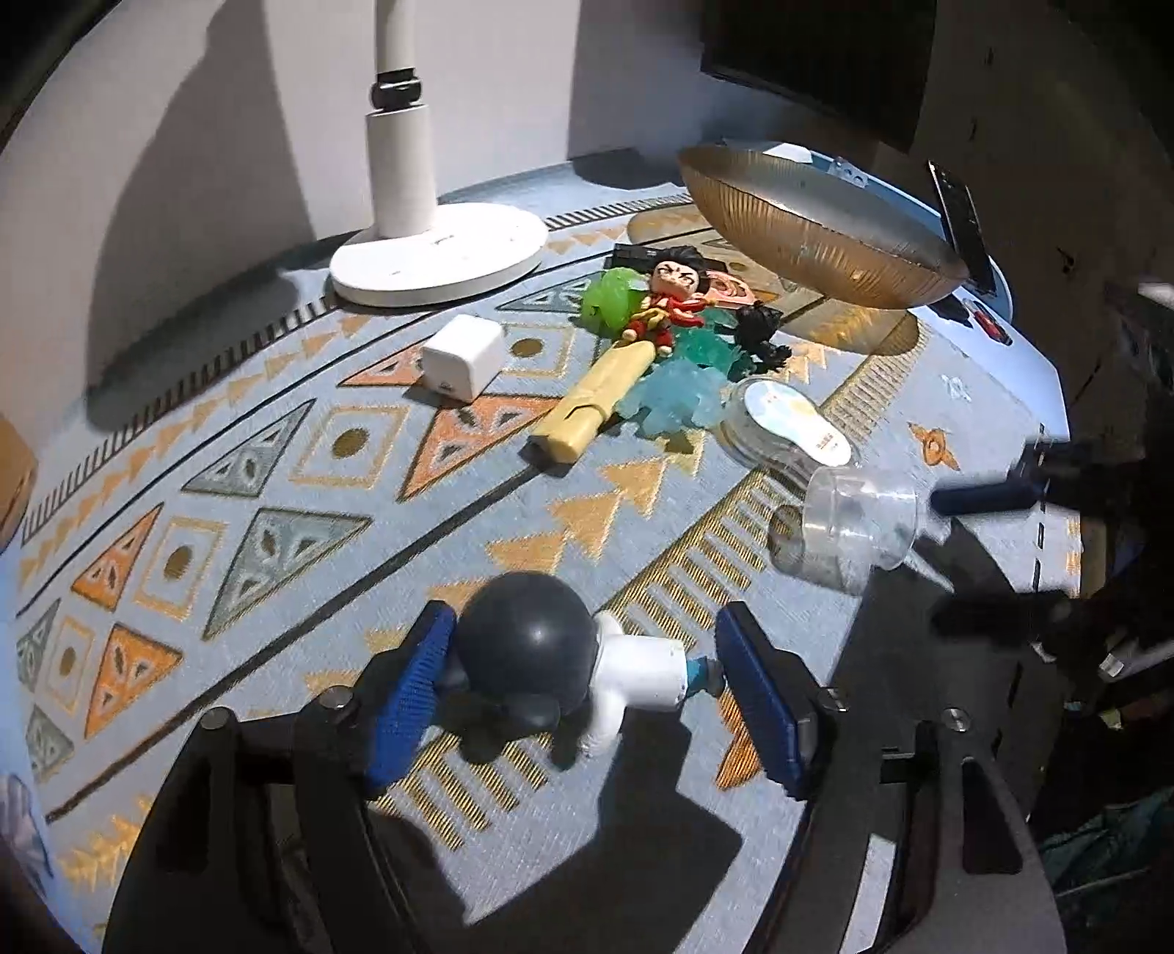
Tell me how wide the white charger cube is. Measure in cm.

Close to 4.0 cm.

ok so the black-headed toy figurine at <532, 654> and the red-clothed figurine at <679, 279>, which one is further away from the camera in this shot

The farther one is the red-clothed figurine.

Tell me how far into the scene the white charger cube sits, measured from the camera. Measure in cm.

17.4 cm or so.

